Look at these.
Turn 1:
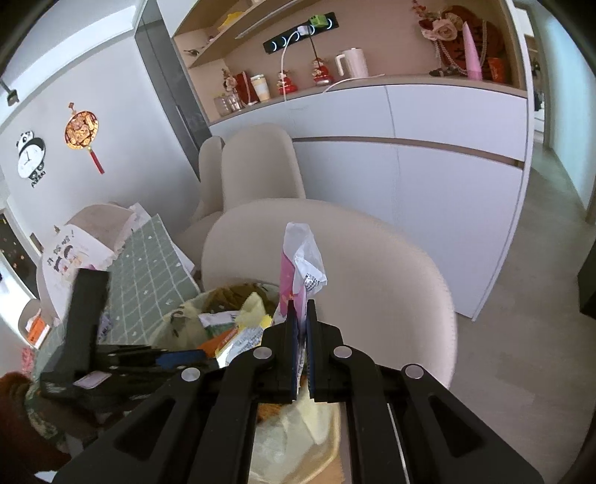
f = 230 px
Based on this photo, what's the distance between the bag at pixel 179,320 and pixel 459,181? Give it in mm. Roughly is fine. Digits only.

768

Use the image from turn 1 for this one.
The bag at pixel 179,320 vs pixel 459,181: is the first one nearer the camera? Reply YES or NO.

YES

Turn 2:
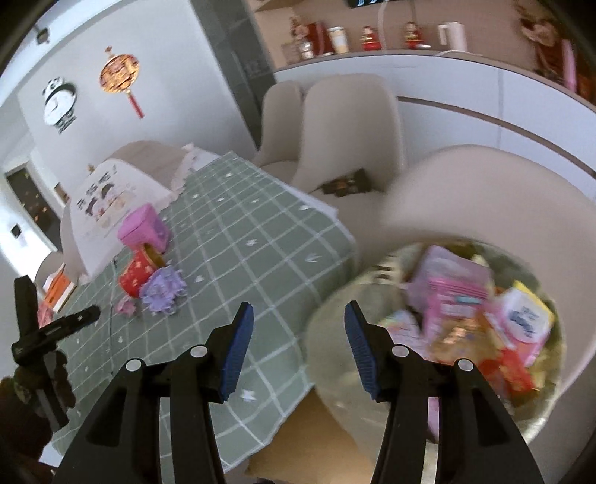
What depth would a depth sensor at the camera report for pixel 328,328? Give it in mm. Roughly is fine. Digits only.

193

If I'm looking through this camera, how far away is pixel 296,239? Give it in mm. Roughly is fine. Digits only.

319

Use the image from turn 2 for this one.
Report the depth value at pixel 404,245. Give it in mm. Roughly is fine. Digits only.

247

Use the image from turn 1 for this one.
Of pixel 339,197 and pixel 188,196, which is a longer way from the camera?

pixel 188,196

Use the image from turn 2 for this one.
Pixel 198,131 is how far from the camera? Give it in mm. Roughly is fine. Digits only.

1806

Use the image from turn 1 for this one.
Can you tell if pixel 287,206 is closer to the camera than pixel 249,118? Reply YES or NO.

YES

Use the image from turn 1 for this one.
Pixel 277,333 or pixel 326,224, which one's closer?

pixel 277,333

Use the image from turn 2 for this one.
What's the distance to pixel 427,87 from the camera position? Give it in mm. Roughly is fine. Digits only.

558

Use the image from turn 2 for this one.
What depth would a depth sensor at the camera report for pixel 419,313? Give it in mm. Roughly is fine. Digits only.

173

